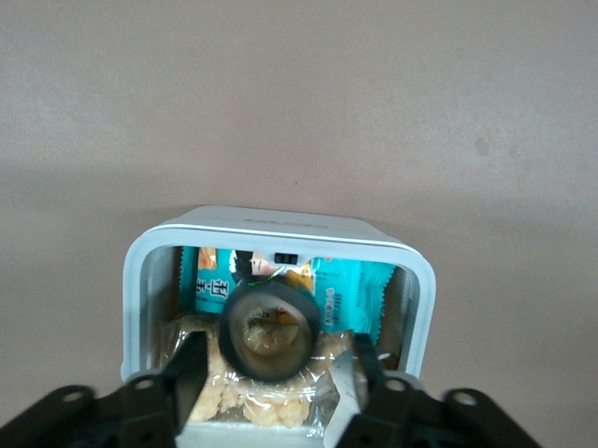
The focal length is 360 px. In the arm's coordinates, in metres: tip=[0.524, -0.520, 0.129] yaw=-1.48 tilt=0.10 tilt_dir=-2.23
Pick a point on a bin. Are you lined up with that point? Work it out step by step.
Bin: at (420, 298)
Spot straight below the gripper: (278, 336)
Error right in the image ~ 0.068 m
Error up in the image ~ 0.026 m
Image right, in the arm's axes = (cos(yaw), sin(yaw)) = (cos(-1.48), sin(-1.48)) = (0.091, -0.996)
Image up, in the arm's axes = (-sin(yaw), cos(yaw)) = (0.996, 0.091)
Move = error right * image right + error up * image up = 0.068 * (0.091, -0.996) + 0.026 * (0.996, 0.091) = (0.032, -0.065) m
Target = tip + move = (0.524, -0.520) + (0.032, -0.065) = (0.556, -0.585) m
Distance to move = sqrt(0.032**2 + (-0.065)**2) = 0.072 m
Lined up (within 0.02 m)? 0.072 >= 0.02, so no
